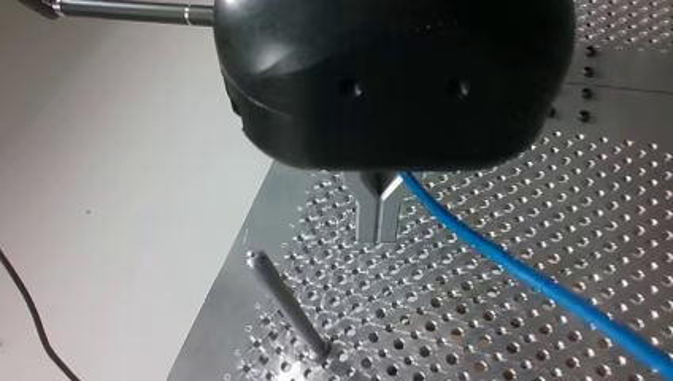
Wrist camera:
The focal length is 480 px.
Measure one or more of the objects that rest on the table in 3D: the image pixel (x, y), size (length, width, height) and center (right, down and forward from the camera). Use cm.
metal rod: [259, 262]; [1.4, 1.3, 15.5]; [-2.5, 8.2, 31.1] cm

